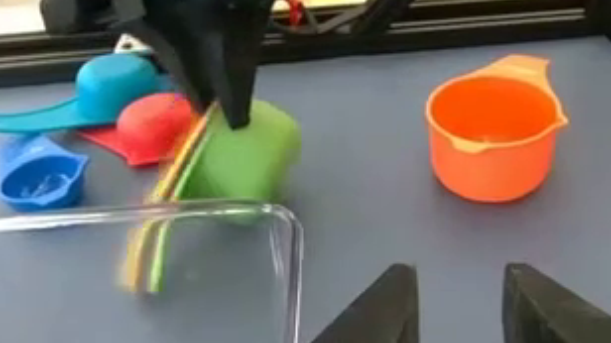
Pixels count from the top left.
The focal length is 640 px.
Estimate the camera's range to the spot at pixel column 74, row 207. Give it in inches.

18.2 inches

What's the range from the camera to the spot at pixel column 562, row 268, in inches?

13.7 inches

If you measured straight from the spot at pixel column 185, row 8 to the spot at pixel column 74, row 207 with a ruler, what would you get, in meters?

0.182 meters

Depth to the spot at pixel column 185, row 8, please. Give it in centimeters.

34.9 centimeters

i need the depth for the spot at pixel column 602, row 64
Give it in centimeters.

51.6 centimeters

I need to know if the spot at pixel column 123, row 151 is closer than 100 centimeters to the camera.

yes

